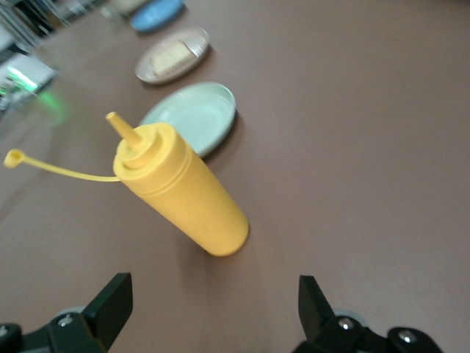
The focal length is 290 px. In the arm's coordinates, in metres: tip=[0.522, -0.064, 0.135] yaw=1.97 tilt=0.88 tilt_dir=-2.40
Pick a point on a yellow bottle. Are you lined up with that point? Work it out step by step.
Yellow bottle: pixel (157, 165)
Spot straight below the gripper: (281, 329)
Error right in the image ≈ -0.037 m
Error up in the image ≈ 0.081 m
Image right, in the arm's axes = (cos(yaw), sin(yaw)) = (cos(1.97), sin(1.97)) = (-0.389, 0.921)
Image up, in the arm's axes = (-sin(yaw), cos(yaw)) = (-0.921, -0.389)
Move = error right × image right + error up × image up = -0.037 × (-0.389, 0.921) + 0.081 × (-0.921, -0.389) = (-0.060, -0.066) m
Target = tip + move = (0.522, -0.064) + (-0.060, -0.066) = (0.462, -0.130) m
Length of the move = √((-0.060)² + (-0.066)²) = 0.089 m
Lined up (within 0.02 m)? 0.089 ≥ 0.02, so no
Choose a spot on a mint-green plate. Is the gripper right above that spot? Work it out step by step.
Mint-green plate: pixel (200, 109)
Spot straight below the gripper: (281, 329)
Error right in the image ≈ -0.107 m
Error up in the image ≈ 0.373 m
Image right, in the arm's axes = (cos(yaw), sin(yaw)) = (cos(1.97), sin(1.97)) = (-0.389, 0.921)
Image up, in the arm's axes = (-sin(yaw), cos(yaw)) = (-0.921, -0.389)
Move = error right × image right + error up × image up = -0.107 × (-0.389, 0.921) + 0.373 × (-0.921, -0.389) = (-0.302, -0.244) m
Target = tip + move = (0.522, -0.064) + (-0.302, -0.244) = (0.220, -0.308) m
Length of the move = √((-0.302)² + (-0.244)²) = 0.388 m
Lined up (within 0.02 m)? 0.388 ≥ 0.02, so no
